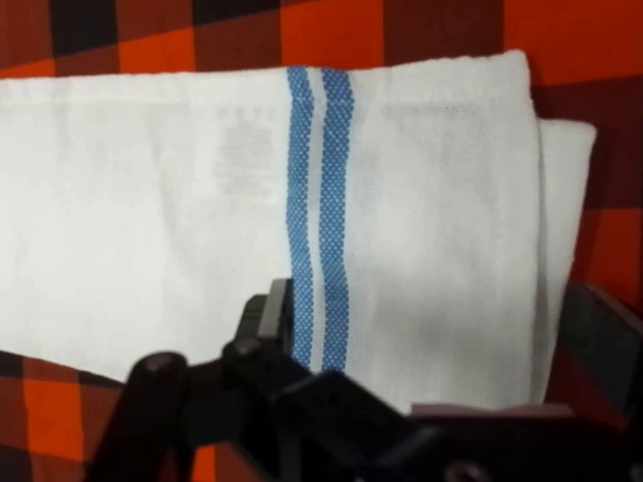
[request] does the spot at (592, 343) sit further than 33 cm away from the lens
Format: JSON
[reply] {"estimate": false}
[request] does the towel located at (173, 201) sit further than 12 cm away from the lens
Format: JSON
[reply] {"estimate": true}
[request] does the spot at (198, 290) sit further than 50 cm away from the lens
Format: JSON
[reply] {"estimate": false}
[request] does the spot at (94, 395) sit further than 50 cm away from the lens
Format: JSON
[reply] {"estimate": false}
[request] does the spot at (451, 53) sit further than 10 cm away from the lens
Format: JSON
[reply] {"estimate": true}
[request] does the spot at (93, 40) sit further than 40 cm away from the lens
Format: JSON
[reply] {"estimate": false}
